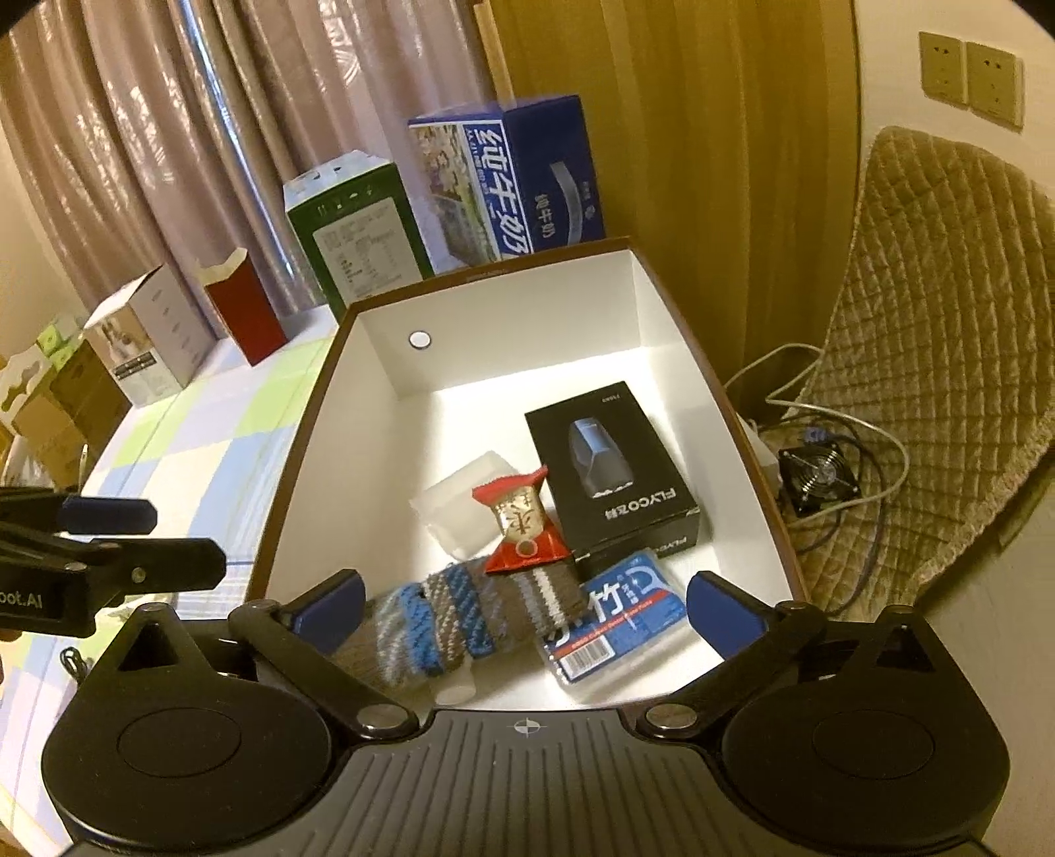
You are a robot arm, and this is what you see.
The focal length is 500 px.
Q1. How wide is the black box, for grasping purposes? Roughly is fine.
A1. 8cm

